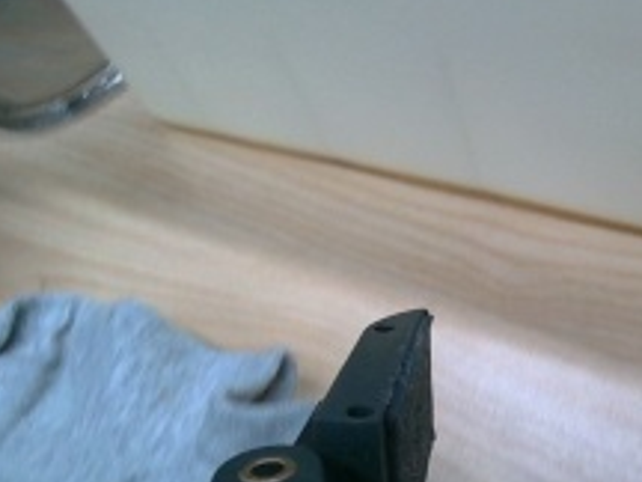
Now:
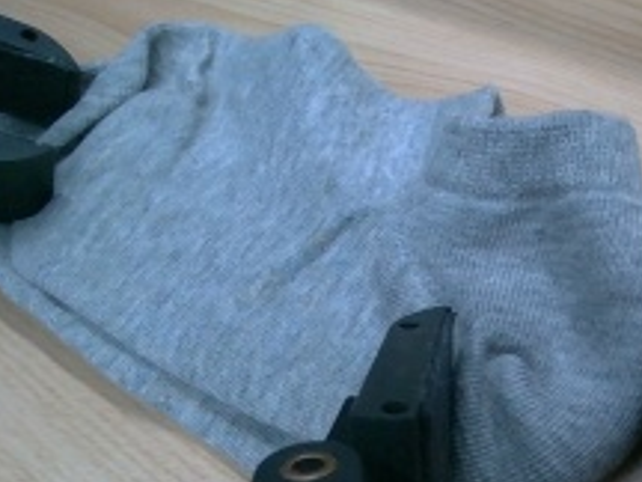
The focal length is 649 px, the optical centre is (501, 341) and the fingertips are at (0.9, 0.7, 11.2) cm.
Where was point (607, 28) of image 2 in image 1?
[386, 249]
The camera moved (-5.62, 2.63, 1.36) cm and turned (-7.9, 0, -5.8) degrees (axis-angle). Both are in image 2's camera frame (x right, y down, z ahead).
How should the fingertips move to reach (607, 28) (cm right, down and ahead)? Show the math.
Match in image 1: (386, 249)
Lens distortion: small
Corrected for the turn = (386, 249) rotated by (7.9, 0, 5.8) degrees = (397, 144)
Parallax in x = 397 - 607 = -210 px
Pixels from centre = 397 - 501 = -104 px
Depth = (focal length × move right - pixels from centre × move ahead) / parallax = (649 × (-5.62) - (-104) × 1.36) / (-210) = (-3647.38 - (-141.44)) / (-210) = -3505.94 / (-210) = 16.7 cm
Right of the camera = (x - centre x) × depth / focal length = (607 - 501) × 16.7 / 649 = 2.7 cm
Down from the camera = (y - centre y) × depth / focal length = (28 - 341) × 16.7 / 649 = -8.1 cm
Offset = (right, down, depth) - fingertips = (2.7, -8.1, 16.7) - (0.9, 0.7, 11.2) = (1.8, -8.8, 5.5) cm
Between the fingers? no
